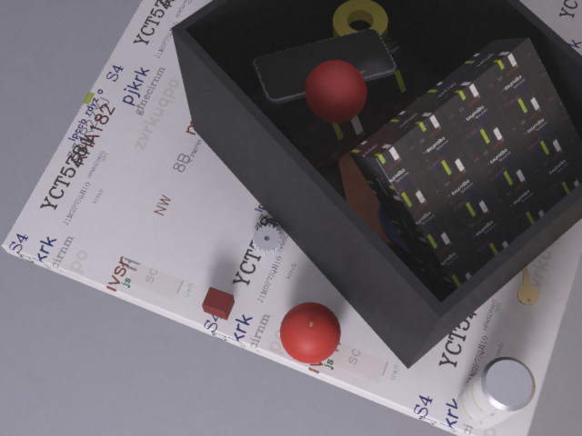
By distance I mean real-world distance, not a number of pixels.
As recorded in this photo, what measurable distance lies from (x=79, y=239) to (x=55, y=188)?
76 mm

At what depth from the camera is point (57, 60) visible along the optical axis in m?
2.094

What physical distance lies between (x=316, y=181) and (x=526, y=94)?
0.771 ft

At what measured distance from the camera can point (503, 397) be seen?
0.804m

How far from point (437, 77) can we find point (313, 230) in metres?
0.317

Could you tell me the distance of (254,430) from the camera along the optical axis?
1754mm

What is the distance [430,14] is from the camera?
1.008 m

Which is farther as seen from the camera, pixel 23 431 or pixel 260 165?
pixel 23 431

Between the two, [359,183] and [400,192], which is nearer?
[400,192]

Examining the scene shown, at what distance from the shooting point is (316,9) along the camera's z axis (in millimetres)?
1023

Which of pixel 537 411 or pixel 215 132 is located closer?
pixel 215 132

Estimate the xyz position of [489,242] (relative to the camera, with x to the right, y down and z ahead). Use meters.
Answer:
(0.203, 0.026, 0.854)

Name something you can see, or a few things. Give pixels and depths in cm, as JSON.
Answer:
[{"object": "gear", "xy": [266, 240], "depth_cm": 100.6}, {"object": "can", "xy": [496, 393], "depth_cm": 80.5}]

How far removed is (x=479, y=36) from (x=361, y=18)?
15.2cm

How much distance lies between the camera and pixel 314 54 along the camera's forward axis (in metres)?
0.967

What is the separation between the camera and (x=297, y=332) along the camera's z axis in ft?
2.963

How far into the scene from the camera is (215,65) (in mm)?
843

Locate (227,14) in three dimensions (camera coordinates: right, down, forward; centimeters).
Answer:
(-6.8, -21.7, 89.5)
